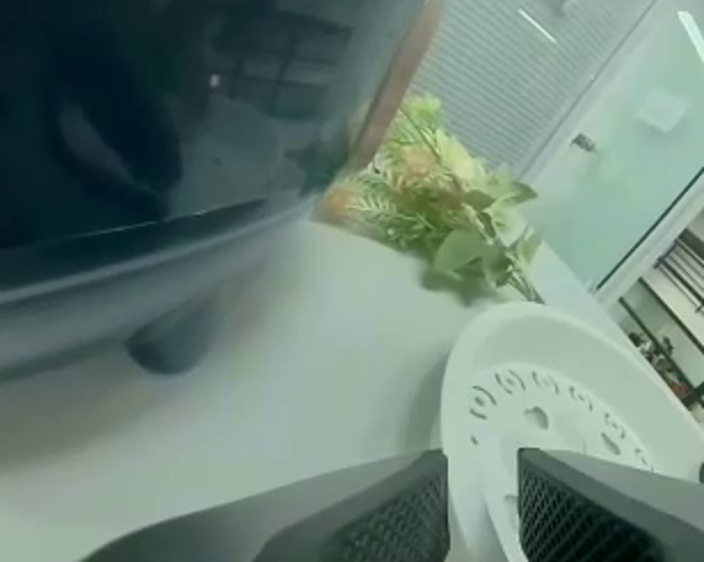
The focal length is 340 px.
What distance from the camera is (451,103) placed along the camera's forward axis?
0.937 metres

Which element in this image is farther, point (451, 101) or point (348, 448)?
point (451, 101)

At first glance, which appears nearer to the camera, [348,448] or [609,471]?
[609,471]

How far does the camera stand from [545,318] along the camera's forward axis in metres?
0.157

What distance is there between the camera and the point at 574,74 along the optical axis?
2.758 feet

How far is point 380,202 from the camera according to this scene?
23.2cm

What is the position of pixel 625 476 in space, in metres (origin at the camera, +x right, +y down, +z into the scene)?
(0.069, 0.056, 0.066)

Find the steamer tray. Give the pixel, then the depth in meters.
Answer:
[542,387], 0.156 meters

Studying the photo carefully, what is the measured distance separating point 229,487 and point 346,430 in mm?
50

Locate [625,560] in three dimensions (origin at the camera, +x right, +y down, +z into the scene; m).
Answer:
(0.052, 0.063, 0.046)

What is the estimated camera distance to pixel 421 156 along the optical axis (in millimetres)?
245

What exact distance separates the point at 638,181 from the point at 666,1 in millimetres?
992

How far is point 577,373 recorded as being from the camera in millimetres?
165

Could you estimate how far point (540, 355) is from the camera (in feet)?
0.535

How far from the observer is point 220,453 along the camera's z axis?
11.9 centimetres

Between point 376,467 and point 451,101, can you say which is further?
point 451,101

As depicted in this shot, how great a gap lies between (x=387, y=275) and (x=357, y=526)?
0.169 metres

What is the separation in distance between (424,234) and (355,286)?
0.225 feet
